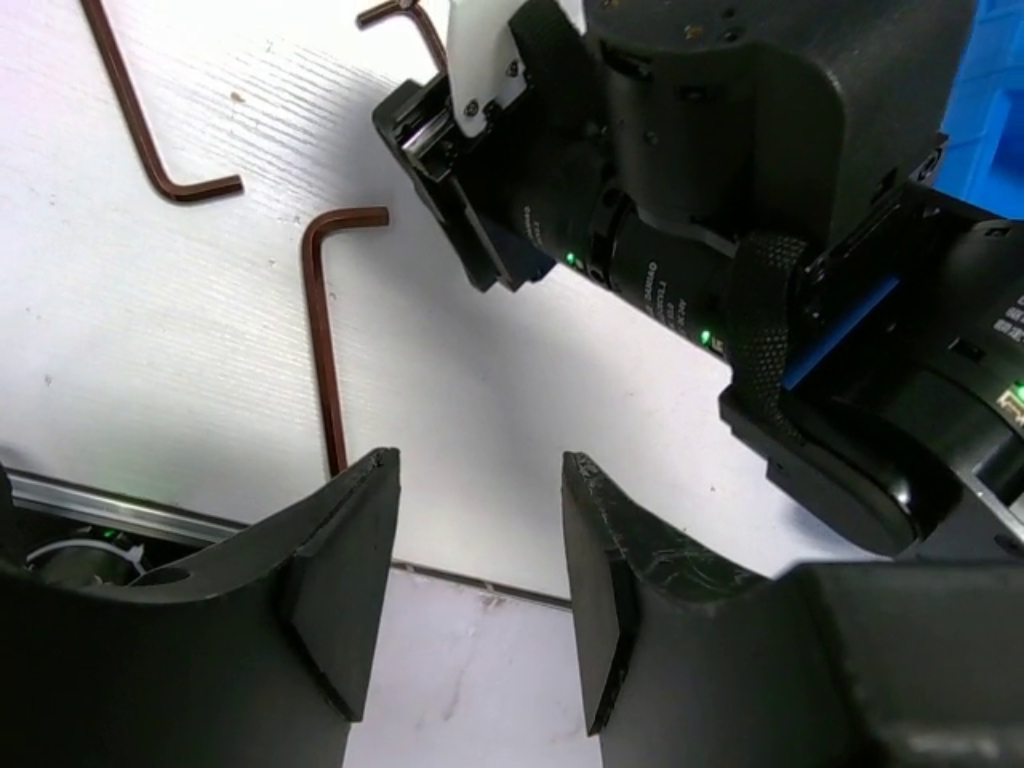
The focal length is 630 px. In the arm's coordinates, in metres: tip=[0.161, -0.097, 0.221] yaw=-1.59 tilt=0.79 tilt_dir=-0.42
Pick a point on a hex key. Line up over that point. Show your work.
Hex key: at (218, 188)
Going straight down, the gripper lands at: (350, 359)
Gap right in the picture ~ -0.061 m
Gap up in the picture ~ 0.088 m
Picture right, in the arm's axes = (cos(yaw), sin(yaw)) = (cos(-1.59), sin(-1.59)) = (-0.019, -1.000)
Picture up, in the arm's axes = (-sin(yaw), cos(yaw)) = (1.000, -0.019)
Move = gap right * picture right + gap up * picture up = -0.061 * (-0.019, -1.000) + 0.088 * (1.000, -0.019) = (0.089, 0.059) m
Target = tip + move = (0.161, -0.097) + (0.089, 0.059) = (0.250, -0.038) m
Length of the move = sqrt(0.089**2 + 0.059**2) = 0.107 m
Already lined up (within 0.02 m)? 0.107 >= 0.02, so no
